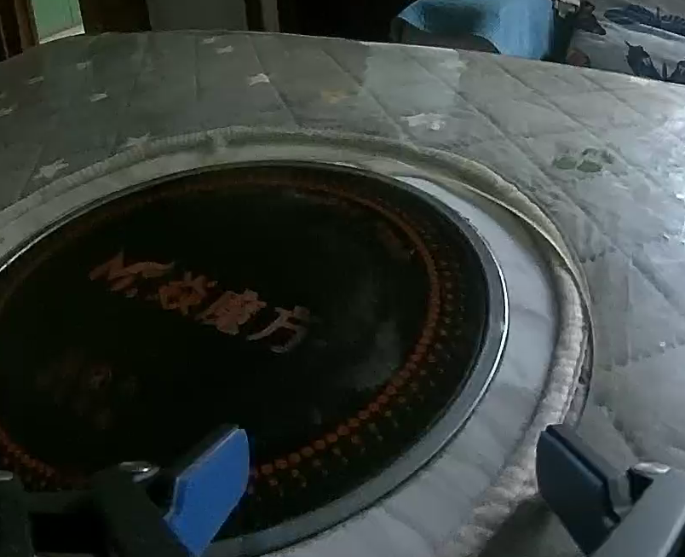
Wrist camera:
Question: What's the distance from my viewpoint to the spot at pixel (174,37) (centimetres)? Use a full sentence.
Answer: In camera coordinates, the spot at pixel (174,37) has a depth of 63.5 centimetres.

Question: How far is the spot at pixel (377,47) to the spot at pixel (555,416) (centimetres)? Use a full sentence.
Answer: The straight-line distance between the spot at pixel (377,47) and the spot at pixel (555,416) is 41.4 centimetres.

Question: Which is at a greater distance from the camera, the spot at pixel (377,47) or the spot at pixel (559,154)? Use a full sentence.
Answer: Comparing the spot at pixel (559,154) and the spot at pixel (377,47), the more distant object is the spot at pixel (377,47).

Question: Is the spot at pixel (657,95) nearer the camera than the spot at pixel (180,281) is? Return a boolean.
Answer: False

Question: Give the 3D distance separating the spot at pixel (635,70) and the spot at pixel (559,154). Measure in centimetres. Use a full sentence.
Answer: The Euclidean distance from the spot at pixel (635,70) to the spot at pixel (559,154) measures 125.7 centimetres.

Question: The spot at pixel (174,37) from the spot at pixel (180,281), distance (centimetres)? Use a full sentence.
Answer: The direct distance between the spot at pixel (174,37) and the spot at pixel (180,281) works out to 46.9 centimetres.

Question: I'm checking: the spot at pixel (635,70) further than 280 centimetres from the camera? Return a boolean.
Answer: False

